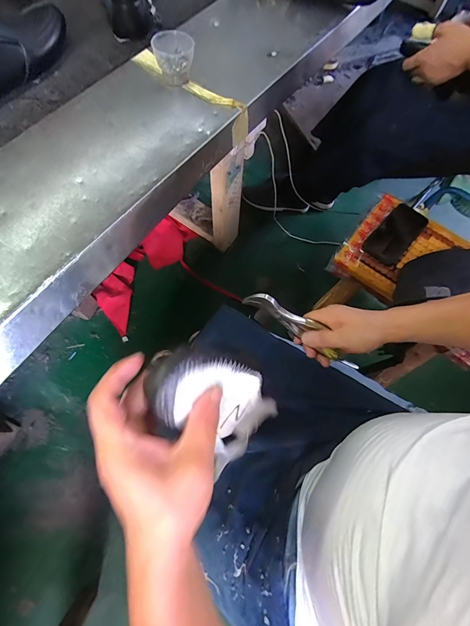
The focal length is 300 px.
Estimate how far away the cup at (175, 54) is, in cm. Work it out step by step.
Edges: (172, 29), (172, 85)
Real size ~ 9.1 cm
Size in the image = 85 - 29 = 56 px
Distance from the camera = focal length * real size / size in the image = 300 * 9.1 / 56 = 48.8 cm
